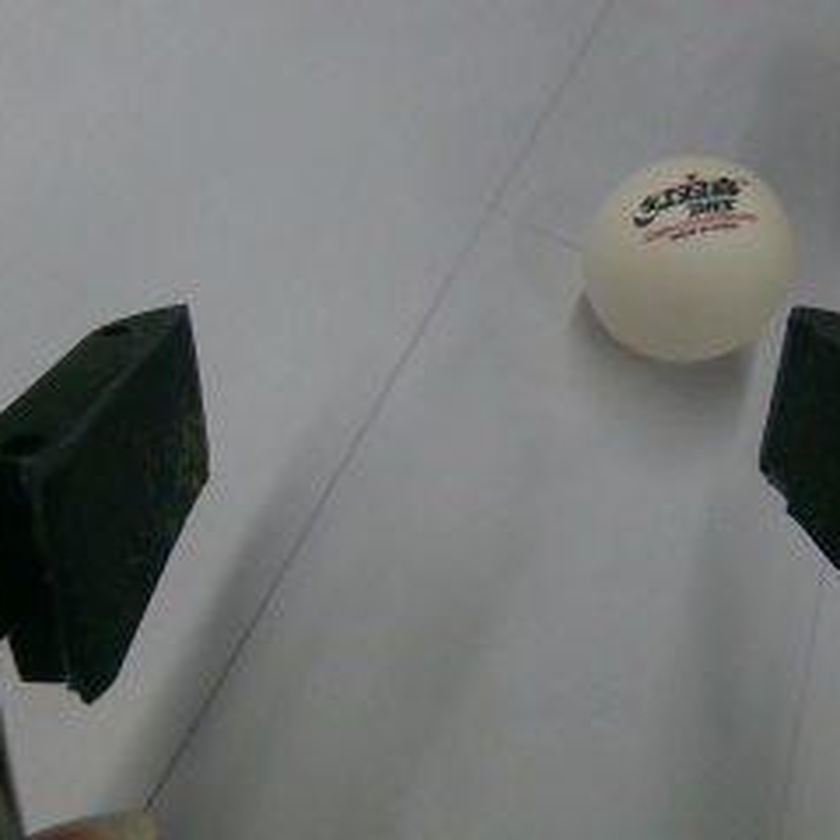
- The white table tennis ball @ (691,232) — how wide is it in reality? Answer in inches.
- Around 1.4 inches.
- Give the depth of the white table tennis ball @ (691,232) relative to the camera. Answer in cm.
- Around 13.2 centimetres.
